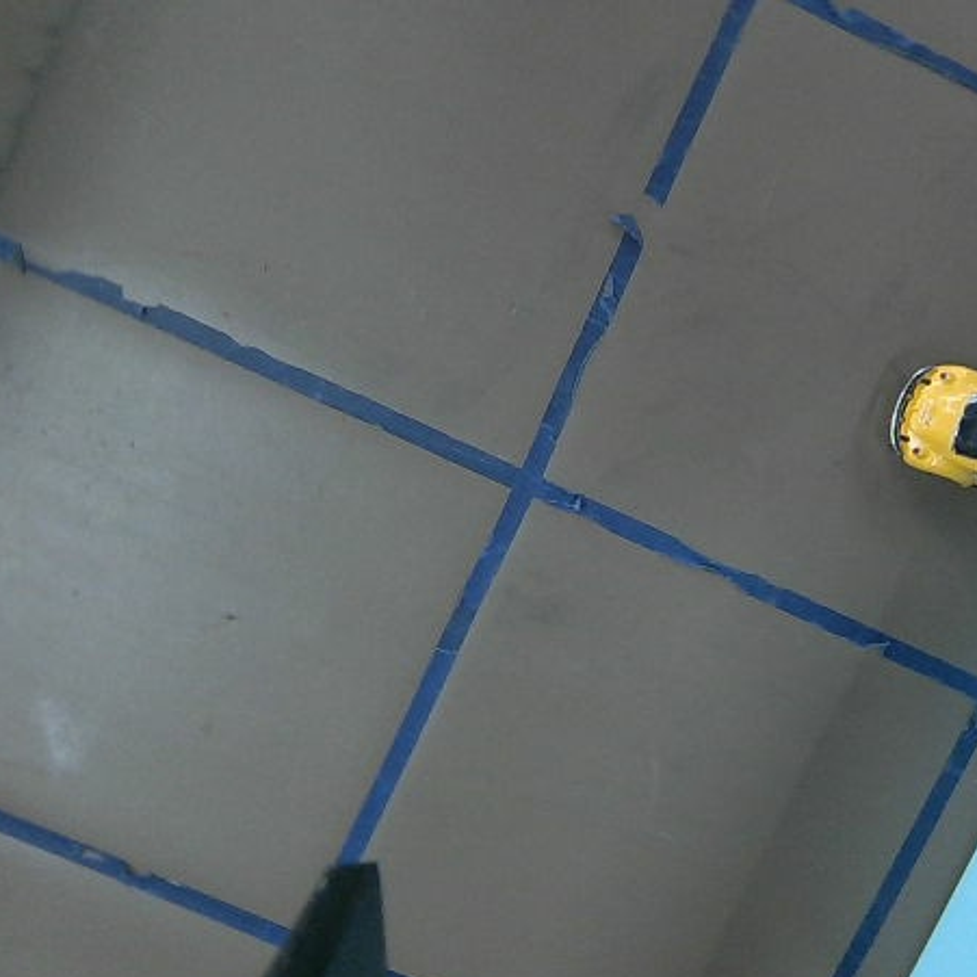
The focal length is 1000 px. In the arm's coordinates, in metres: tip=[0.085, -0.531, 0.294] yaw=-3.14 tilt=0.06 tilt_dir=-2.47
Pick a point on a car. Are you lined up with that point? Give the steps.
Car: at (975, 432)
Spot straight below the gripper: (604, 613)
Offset right in the picture ~ 0.154 m
Offset up in the picture ~ 0.079 m
Picture right, in the arm's axes = (cos(yaw), sin(yaw)) = (cos(-3.14), sin(-3.14)) = (-1.000, -0.002)
Picture up, in the arm's axes = (-sin(yaw), cos(yaw)) = (0.002, -1.000)
Move = offset right * picture right + offset up * picture up = 0.154 * (-1.000, -0.002) + 0.079 * (0.002, -1.000) = (-0.154, -0.079) m
Target = tip + move = (0.085, -0.531) + (-0.154, -0.079) = (-0.069, -0.610) m
Length of the move = sqrt((-0.154)**2 + (-0.079)**2) = 0.173 m
Lined up (within 0.02 m)? 0.173 >= 0.02, so no
